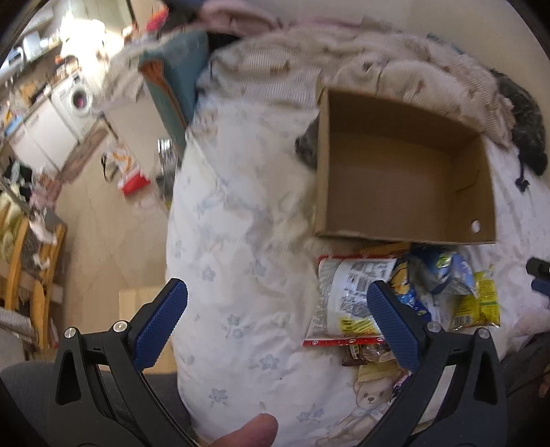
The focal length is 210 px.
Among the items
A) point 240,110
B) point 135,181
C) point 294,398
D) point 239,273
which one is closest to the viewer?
point 294,398

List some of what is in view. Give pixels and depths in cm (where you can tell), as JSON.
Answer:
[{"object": "empty brown cardboard box", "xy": [406, 179], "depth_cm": 30.0}, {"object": "white flowered bed cover", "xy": [241, 241], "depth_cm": 28.8}, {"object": "dark fuzzy garment", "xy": [526, 124]}, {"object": "striped beige blanket", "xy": [344, 65], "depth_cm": 44.9}, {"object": "large white-and-red bag", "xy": [344, 303], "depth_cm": 19.5}, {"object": "yellow bag", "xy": [481, 303]}]

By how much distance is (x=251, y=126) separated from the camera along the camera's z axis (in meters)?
0.439

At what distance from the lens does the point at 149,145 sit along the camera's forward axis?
0.747 m

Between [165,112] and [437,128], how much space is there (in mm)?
572

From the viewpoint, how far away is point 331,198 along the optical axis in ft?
1.009

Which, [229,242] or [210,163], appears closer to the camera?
[229,242]

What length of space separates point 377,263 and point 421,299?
85 millimetres

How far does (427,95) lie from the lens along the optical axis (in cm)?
35.4

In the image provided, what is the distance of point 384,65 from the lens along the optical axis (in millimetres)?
414

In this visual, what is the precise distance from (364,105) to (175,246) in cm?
35.2

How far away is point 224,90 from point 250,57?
0.170m

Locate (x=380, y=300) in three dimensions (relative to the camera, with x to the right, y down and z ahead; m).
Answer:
(0.052, 0.040, 0.091)

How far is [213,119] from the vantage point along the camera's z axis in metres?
0.461

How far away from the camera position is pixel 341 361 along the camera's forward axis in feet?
0.672

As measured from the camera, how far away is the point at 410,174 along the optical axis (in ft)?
0.985

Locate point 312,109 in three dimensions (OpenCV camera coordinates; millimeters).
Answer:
(89, -270, 462)

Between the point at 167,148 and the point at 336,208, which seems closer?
the point at 336,208
